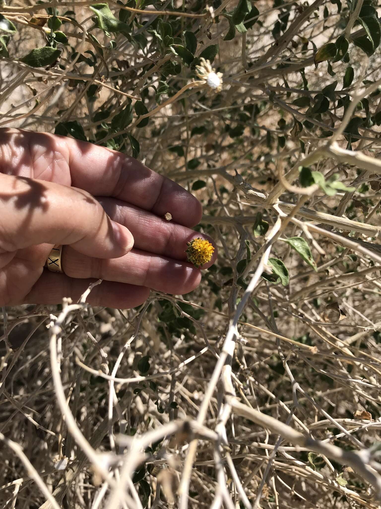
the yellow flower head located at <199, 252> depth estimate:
26.2 cm
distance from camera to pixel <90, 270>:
26.7 cm
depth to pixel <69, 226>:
23.3 cm
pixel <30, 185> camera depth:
22.4 cm
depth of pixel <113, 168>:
26.4 cm
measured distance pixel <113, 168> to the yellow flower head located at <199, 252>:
5.5 cm
